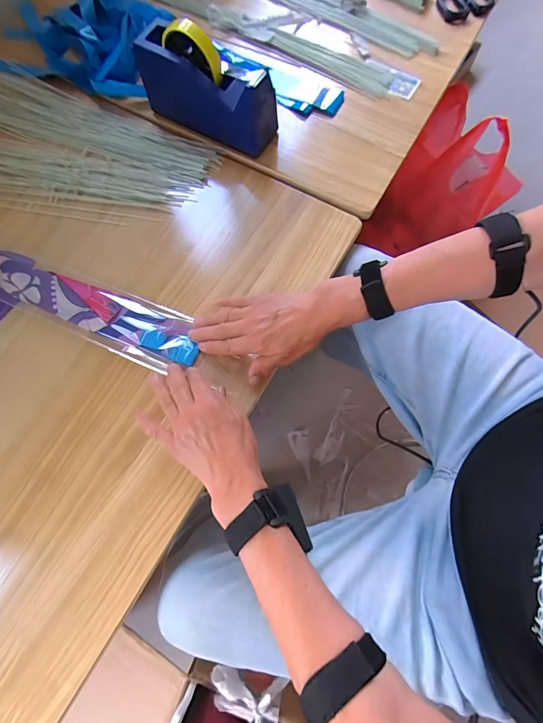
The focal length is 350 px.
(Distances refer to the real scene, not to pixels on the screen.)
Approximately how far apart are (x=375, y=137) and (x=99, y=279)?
1.535 ft

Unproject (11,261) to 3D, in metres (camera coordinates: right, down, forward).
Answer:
(-0.365, -0.141, 0.486)

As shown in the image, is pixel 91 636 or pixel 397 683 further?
pixel 91 636

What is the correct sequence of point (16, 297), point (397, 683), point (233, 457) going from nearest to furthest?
point (397, 683) → point (233, 457) → point (16, 297)

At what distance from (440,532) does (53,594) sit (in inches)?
16.88

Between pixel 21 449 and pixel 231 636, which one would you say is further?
pixel 21 449

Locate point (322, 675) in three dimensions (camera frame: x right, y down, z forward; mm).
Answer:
(34, 211, 232)

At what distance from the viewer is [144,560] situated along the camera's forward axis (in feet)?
1.293

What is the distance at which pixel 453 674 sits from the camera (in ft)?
1.082

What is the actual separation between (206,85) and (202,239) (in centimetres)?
20.0

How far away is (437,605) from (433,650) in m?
0.043

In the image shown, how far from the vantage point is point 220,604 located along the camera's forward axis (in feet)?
1.220

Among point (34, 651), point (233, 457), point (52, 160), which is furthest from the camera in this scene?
point (52, 160)

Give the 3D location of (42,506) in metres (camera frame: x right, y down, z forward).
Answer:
(-0.275, 0.174, 0.416)

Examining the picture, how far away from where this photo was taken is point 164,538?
1.316ft

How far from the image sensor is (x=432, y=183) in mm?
755

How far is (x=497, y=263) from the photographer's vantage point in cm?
29.2

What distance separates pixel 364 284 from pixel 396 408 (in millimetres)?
234

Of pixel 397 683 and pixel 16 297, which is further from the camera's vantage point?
pixel 16 297

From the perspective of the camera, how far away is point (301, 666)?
0.803 ft

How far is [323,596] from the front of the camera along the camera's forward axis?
0.269 metres

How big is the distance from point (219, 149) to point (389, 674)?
0.646 meters

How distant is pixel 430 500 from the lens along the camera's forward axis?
0.396 meters
